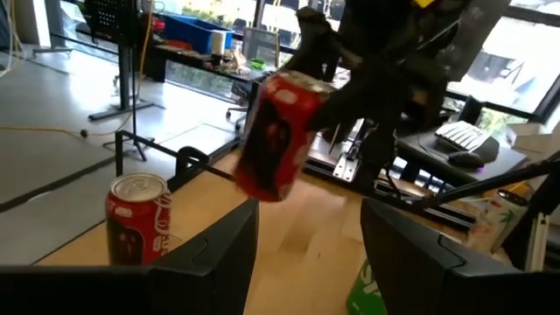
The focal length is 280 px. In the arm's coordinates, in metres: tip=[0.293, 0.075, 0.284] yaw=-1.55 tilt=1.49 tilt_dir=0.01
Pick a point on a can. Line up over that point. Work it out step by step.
Can: at (279, 138)
Going straight down, the gripper lands: below the picture
Offset right in the picture ≈ -0.008 m
Offset up in the picture ≈ 0.144 m
Picture right, in the arm's axes = (cos(yaw), sin(yaw)) = (cos(-1.55), sin(-1.55)) = (0.021, -1.000)
Picture up, in the arm's axes = (-sin(yaw), cos(yaw)) = (1.000, 0.021)
Move = offset right × picture right + offset up × picture up = -0.008 × (0.021, -1.000) + 0.144 × (1.000, 0.021) = (0.144, 0.011) m
New position = tip + move = (0.293, 0.075) + (0.144, 0.011) = (0.437, 0.086) m
Length of the move = √(0.144² + 0.011²) = 0.144 m
Lined up to begin with (within 0.02 m)? 0.144 ≥ 0.02, so no
